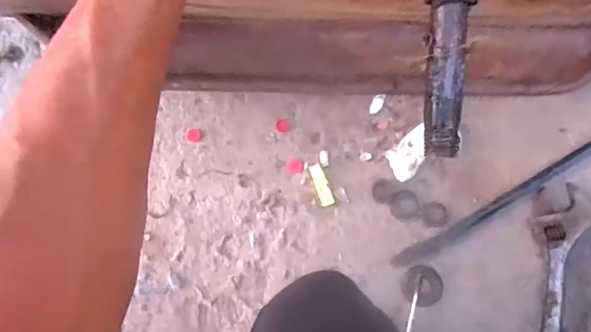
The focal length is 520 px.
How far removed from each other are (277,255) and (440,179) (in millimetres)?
235

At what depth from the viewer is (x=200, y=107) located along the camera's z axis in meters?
0.71

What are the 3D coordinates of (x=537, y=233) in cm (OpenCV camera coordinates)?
(30.2, 8.4, 64.3)

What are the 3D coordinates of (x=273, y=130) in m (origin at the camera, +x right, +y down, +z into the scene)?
(-0.030, -0.048, 0.700)

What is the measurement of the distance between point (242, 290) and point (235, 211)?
10.6 centimetres

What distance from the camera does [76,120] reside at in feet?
0.75

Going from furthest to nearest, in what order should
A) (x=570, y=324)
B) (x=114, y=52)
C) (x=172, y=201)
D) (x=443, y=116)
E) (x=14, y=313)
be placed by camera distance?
(x=172, y=201), (x=570, y=324), (x=443, y=116), (x=114, y=52), (x=14, y=313)

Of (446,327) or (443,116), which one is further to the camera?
(446,327)

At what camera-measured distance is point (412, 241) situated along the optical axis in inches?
26.38

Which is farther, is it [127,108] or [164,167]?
[164,167]

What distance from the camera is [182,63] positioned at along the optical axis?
63.3 centimetres

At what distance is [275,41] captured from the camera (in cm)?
65.8

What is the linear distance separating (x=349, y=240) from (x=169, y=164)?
10.48 inches

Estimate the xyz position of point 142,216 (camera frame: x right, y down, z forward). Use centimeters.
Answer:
(-8.1, 2.7, 27.1)

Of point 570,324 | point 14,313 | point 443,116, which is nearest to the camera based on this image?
point 14,313

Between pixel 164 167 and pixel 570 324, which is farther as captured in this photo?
pixel 164 167

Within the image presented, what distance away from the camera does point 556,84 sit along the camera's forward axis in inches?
25.83

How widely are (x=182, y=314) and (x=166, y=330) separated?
0.03m

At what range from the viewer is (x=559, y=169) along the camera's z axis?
0.65m

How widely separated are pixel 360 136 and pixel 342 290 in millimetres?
247

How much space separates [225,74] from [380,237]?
0.29 meters

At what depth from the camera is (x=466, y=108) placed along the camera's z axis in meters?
0.66

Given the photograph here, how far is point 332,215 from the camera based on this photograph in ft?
2.24
